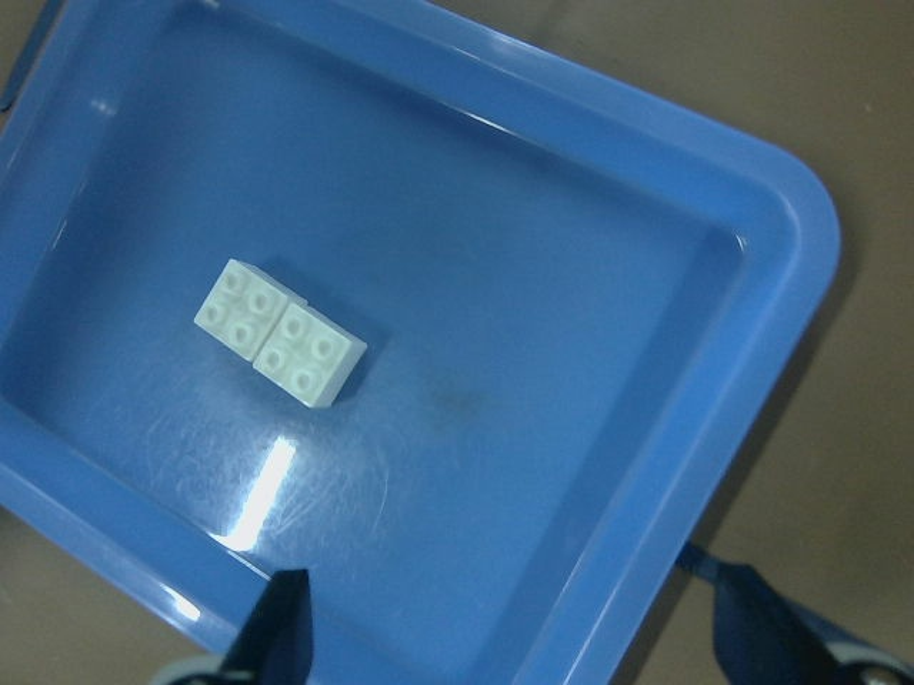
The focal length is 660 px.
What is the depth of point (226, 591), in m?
0.278
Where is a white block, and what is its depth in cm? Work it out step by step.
Pixel: (309, 356)
Endpoints: (273, 333), (344, 380)
Span in the image = √((344 − 273)² + (380 − 333)²) = 85 px
Physical span ≈ 3.5 cm
Depth = focal length × physical span / span in the image = 660 × 3.5 / 85 = 27.2 cm
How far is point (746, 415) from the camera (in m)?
0.225
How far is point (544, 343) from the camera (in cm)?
27.1
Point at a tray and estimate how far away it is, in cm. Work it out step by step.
Pixel: (579, 271)
Endpoints: (251, 607), (489, 30)
Span in the image = √((489 − 251)² + (607 − 30)²) = 624 px
Physical span ≈ 25.0 cm
Depth = focal length × physical span / span in the image = 660 × 25.0 / 624 = 26.4 cm
